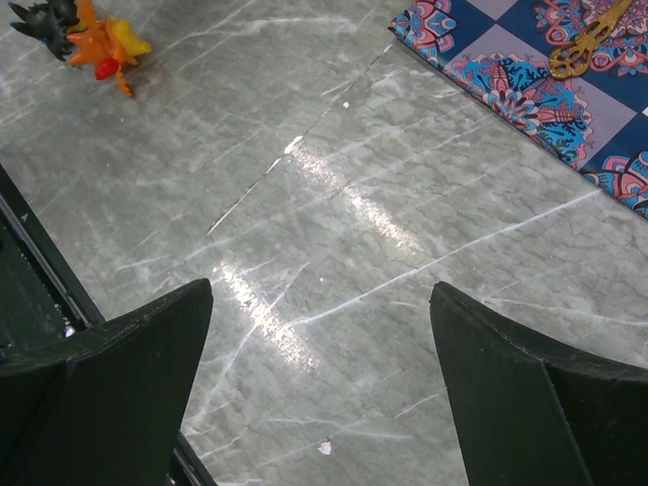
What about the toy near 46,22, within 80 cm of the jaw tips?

yes

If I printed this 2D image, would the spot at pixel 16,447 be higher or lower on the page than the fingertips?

lower

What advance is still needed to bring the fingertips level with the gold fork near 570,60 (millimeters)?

187

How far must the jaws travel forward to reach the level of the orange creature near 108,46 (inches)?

10.4

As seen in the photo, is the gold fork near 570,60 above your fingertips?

yes

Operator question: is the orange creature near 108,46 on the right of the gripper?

no

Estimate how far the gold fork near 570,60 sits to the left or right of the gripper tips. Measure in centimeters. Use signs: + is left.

-16.7

